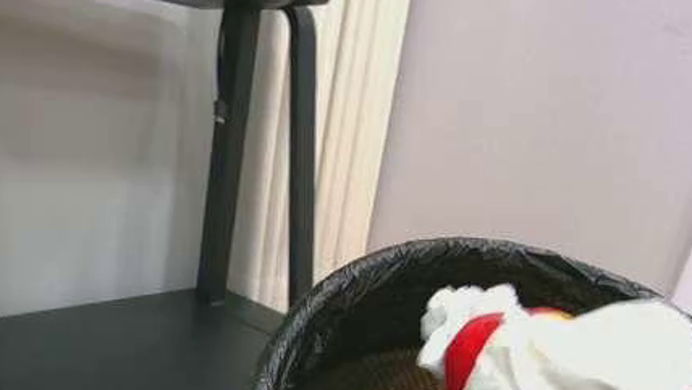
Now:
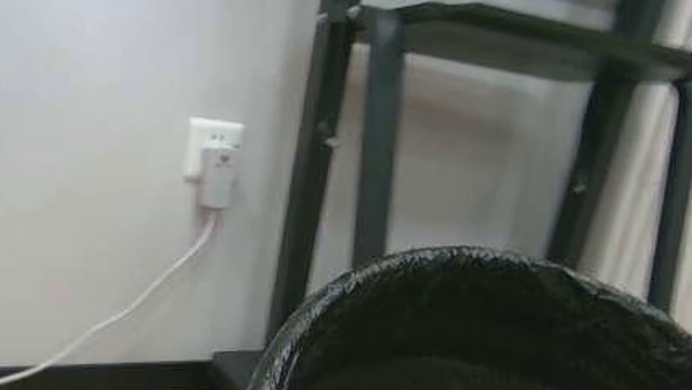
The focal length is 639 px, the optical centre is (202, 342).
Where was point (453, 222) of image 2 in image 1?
[111, 163]
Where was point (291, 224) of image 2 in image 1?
out of view
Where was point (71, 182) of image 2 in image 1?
out of view
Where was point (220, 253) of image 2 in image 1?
out of view
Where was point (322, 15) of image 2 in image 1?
out of view
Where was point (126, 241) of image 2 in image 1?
out of view
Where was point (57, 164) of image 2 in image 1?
out of view
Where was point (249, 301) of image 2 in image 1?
out of view
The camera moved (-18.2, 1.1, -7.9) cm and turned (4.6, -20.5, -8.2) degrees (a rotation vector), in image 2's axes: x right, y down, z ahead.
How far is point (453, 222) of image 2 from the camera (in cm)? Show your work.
Same point in image 1: (111, 163)
Lens distortion: small
With the camera's turn undone = (111, 163) rotated by (-4.6, 20.5, 8.2) degrees = (364, 220)
Disparity in x = 364 - 453 = -89 px
Pixels from centre = 364 - 202 = 162 px
Depth = (focal length × move right - pixels from centre × move ahead) / disparity = (639 × (-18.2) - 162 × (-7.9)) / (-89) = (-11629.8 - (-1279.8)) / (-89) = -10350 / (-89) = 116.3 cm
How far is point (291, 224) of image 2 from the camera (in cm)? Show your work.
Same point in image 1: out of view, so can't triangulate
Depth ≈ 89.1 cm
